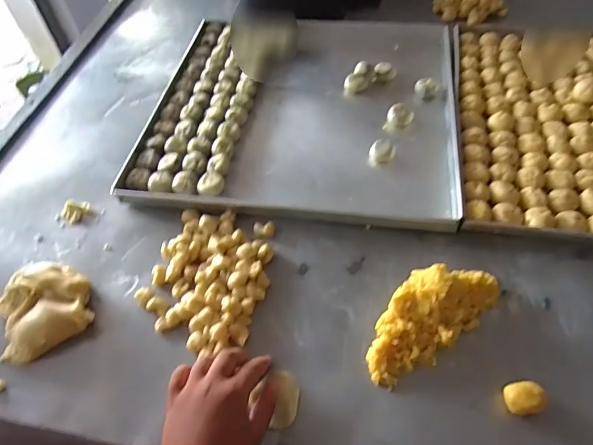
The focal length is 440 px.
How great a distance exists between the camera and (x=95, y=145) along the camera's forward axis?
75.6 centimetres

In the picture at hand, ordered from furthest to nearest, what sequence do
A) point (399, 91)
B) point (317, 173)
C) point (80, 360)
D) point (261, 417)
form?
point (399, 91)
point (317, 173)
point (80, 360)
point (261, 417)

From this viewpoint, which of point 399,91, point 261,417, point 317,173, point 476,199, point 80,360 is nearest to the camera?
point 261,417

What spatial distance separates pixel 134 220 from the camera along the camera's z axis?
0.651m

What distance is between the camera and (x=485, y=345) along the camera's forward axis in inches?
19.87

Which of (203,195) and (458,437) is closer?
(458,437)

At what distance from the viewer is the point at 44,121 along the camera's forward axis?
791mm

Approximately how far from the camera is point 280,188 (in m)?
0.668

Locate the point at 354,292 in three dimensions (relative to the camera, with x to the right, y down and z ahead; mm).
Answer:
(74, 90, 562)

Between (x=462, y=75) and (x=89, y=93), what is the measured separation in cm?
68.4

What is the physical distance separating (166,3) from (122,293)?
795mm

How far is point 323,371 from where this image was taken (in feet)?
1.650

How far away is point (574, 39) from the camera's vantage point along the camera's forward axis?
2.724ft

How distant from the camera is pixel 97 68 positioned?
2.904 ft

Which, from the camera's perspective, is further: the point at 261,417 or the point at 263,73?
the point at 263,73

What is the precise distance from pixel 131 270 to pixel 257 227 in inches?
7.23

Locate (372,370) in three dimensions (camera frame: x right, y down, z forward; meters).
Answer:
(0.086, 0.167, 0.492)

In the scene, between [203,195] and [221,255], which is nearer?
[221,255]

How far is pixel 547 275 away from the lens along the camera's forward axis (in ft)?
1.817

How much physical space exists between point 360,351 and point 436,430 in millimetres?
112

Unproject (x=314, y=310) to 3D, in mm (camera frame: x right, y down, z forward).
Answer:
(23, 111, 549)

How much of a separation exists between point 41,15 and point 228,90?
1.342m

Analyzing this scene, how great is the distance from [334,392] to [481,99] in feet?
1.788
